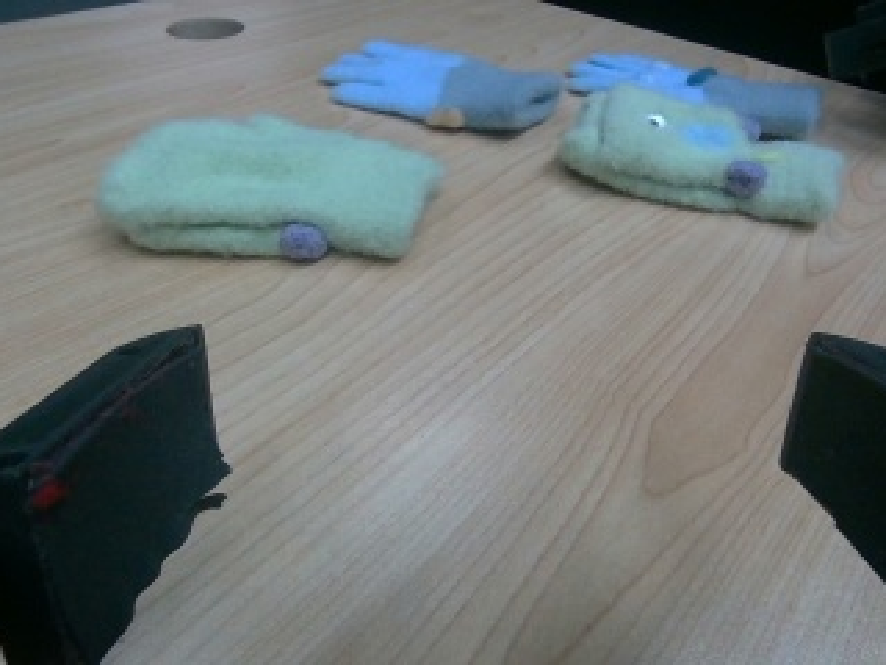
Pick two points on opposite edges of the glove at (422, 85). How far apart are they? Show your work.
Real size ≈ 12.6 cm
Opposite edges: (328, 69), (552, 109)
Size in the image = √((552 - 328)² + (109 - 69)²) = 228 px
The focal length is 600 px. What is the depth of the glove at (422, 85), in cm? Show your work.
Depth = focal length · real size / size in the image = 600 · 12.6 / 228 = 33.2 cm
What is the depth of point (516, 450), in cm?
15.4
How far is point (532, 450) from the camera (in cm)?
15.4
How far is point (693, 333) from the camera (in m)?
0.192
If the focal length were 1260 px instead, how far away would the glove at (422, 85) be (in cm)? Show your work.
Depth = focal length · real size / size in the image = 1260 · 12.6 / 228 = 69.6 cm
